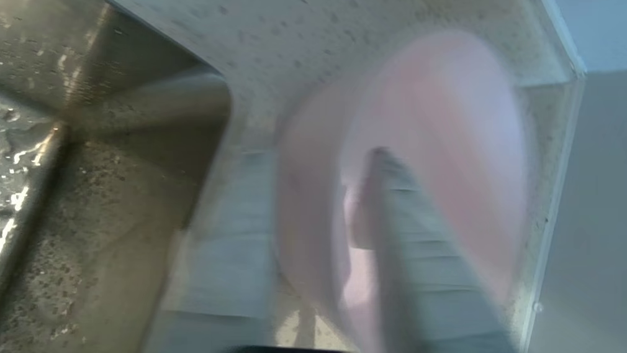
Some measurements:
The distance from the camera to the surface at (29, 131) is 11.8 in.
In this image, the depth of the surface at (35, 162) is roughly 11.9 in.
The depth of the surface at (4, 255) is 11.2 in.
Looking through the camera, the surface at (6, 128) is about 11.4 in away.
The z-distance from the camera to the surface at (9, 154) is 11.4 in.
